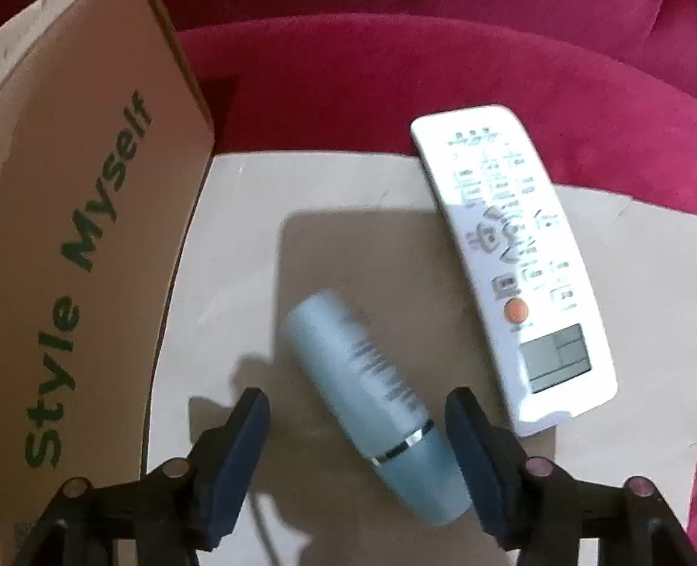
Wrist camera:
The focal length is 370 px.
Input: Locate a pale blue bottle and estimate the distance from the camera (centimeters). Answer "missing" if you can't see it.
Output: (367, 393), 10.7 cm
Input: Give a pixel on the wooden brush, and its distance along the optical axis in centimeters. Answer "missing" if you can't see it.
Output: missing
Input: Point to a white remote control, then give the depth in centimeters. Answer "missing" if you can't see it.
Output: (511, 267), 12.3 cm
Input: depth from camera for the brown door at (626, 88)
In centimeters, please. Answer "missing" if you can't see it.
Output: missing
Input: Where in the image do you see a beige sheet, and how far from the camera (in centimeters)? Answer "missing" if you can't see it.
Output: (638, 267), 13.1 cm
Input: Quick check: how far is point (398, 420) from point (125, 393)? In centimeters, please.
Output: 10.0
